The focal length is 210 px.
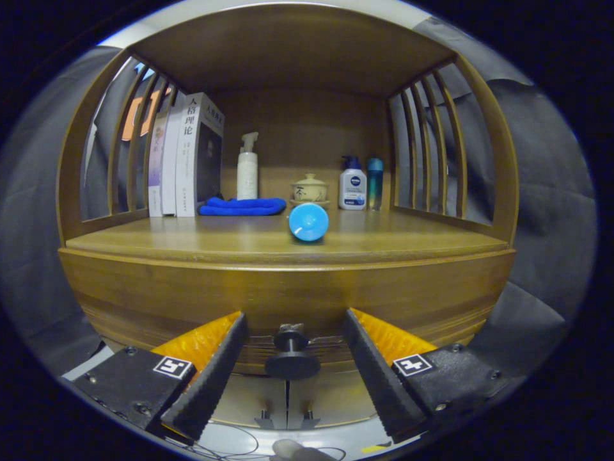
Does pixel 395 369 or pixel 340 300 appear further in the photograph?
pixel 340 300

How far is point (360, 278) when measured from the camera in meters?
0.130

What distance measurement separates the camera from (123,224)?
222 mm

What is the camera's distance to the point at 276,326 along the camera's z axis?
0.133 m

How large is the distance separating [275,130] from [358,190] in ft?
0.821

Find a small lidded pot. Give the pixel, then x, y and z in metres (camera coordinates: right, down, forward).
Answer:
(308, 189), at (0.004, -0.090, 0.394)

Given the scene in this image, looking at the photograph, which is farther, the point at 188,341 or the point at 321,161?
the point at 321,161

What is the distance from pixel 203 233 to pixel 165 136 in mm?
261

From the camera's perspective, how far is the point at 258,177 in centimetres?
45.3

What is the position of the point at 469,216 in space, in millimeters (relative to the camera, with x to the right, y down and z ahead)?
(248, -26, 239)

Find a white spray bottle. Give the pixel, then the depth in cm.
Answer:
[247,168], 40.0 cm

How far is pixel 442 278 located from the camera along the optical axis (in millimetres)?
140

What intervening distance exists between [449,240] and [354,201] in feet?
0.973

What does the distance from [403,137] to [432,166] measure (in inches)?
5.22

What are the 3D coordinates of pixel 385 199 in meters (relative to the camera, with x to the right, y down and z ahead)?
(0.200, -0.090, 0.490)

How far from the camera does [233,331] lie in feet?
0.340

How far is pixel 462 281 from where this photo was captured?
14.4 cm

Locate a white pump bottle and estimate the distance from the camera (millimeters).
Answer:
(354,184), 440 millimeters

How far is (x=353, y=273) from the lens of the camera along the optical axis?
129 mm

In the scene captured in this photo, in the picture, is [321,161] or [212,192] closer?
[212,192]

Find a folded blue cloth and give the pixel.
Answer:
(243,206)

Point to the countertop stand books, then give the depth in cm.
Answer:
[187,157], 27.9 cm
